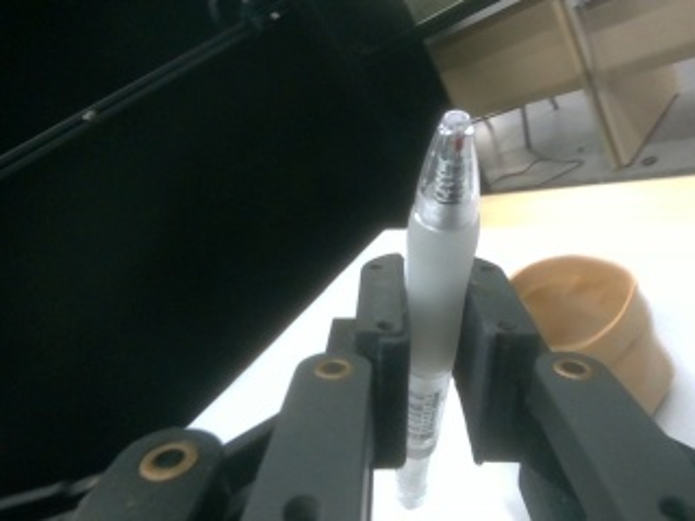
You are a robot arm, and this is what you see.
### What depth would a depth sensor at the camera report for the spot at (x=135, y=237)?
114.4 cm.

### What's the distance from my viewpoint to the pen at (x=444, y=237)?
7.8 cm.

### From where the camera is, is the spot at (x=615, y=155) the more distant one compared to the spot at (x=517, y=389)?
Yes.

